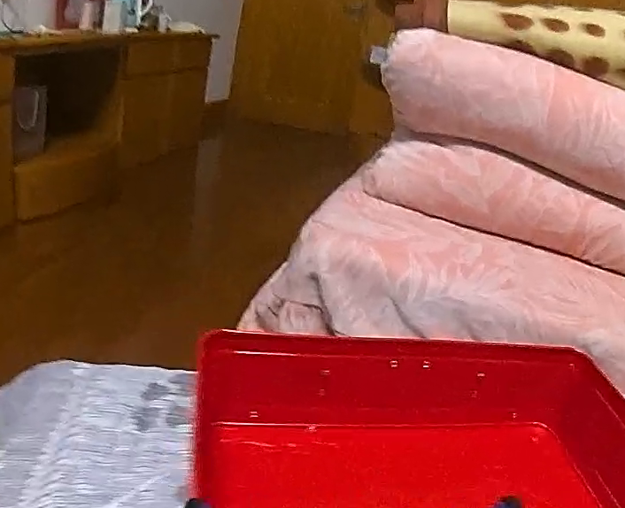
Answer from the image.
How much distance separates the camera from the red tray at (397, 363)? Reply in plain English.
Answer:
Around 30.9 cm.
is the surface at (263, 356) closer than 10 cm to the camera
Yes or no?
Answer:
No
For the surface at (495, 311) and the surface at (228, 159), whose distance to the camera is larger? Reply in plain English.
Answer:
It's the surface at (228, 159).
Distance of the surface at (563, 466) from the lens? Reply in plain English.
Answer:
31.4 cm from the camera.
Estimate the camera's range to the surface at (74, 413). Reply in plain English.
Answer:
It's roughly 29.6 cm from the lens.
